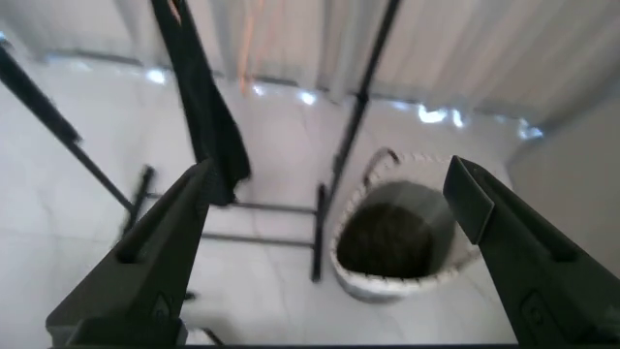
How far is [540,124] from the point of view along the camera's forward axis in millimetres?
1645

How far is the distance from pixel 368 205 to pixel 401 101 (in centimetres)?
74.0

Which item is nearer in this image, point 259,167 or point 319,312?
point 319,312

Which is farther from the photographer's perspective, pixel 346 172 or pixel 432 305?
pixel 346 172

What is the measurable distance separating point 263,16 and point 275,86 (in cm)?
33.7

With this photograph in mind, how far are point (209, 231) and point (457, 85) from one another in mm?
1296

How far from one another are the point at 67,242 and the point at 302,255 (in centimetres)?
85.9

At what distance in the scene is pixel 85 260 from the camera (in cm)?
110.5

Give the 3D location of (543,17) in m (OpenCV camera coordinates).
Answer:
(0.877, -0.584, 1.157)

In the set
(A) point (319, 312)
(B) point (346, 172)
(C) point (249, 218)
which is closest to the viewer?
(A) point (319, 312)

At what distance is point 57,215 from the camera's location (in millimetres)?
1172

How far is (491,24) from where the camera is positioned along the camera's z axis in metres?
1.206

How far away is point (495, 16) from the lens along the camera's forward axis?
3.865ft

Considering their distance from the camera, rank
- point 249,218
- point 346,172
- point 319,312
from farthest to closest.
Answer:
point 346,172 > point 249,218 > point 319,312

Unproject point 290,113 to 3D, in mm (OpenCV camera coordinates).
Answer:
(-89, -297, 1542)

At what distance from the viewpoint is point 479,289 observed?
1.208 meters

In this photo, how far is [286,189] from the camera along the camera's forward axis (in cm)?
133.8

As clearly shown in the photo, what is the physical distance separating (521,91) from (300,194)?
1.201 metres

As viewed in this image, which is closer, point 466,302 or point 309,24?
point 466,302

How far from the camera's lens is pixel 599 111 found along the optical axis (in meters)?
1.136

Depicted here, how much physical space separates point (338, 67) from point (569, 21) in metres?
0.905

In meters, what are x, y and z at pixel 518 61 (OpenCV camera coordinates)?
(0.919, -0.494, 1.360)

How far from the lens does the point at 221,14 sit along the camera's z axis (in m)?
1.314
